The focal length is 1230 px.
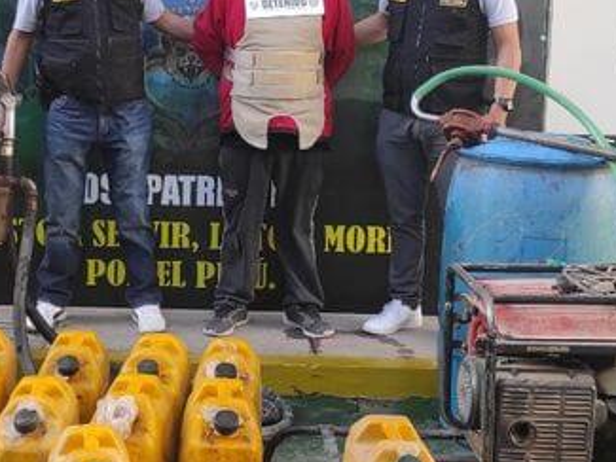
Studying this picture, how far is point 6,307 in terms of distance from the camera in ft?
21.6

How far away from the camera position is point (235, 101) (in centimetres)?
591

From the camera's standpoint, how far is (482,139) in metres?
4.68

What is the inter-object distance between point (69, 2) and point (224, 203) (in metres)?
1.24

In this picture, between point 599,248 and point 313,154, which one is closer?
point 599,248

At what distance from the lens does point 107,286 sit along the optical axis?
6511mm

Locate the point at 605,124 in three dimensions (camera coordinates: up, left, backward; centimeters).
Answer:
(65, -179, -755)

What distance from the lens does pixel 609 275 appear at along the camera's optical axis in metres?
4.08

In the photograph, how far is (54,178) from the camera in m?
6.03

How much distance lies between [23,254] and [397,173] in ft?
6.64

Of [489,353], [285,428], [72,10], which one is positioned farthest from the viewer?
[72,10]

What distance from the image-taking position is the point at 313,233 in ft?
21.4

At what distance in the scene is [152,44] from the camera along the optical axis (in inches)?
249

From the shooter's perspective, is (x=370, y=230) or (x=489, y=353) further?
(x=370, y=230)

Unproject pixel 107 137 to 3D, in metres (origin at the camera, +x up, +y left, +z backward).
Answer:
(0.46, 0.99, -6.02)

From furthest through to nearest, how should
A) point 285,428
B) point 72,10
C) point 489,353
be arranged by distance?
point 72,10 > point 285,428 > point 489,353

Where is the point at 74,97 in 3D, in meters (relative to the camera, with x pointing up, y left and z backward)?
(0.65, 1.13, -5.92)

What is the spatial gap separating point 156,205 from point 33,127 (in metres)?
0.76

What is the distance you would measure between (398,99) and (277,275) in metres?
1.16

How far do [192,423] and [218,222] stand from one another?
2782 mm

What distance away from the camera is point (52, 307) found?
617 cm

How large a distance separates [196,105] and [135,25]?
2.11 feet
